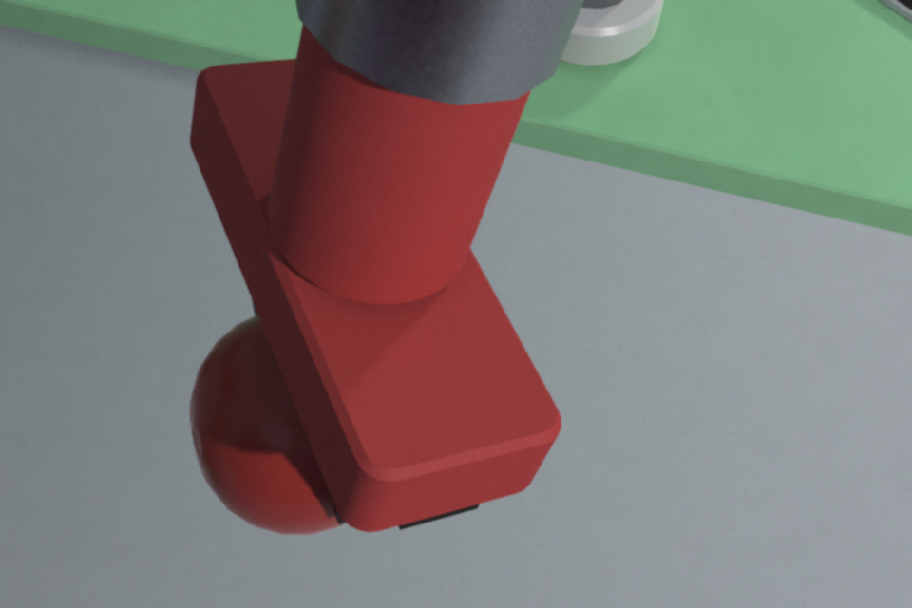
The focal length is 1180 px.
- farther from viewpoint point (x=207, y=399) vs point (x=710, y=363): point (x=710, y=363)
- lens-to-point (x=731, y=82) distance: 79.3 cm
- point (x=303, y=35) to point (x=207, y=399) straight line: 12.9 cm
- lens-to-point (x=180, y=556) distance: 151.6 cm
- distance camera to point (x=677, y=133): 76.9 cm
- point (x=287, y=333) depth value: 28.6 cm
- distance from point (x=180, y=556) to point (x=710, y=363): 76.9 cm
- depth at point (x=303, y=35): 24.7 cm
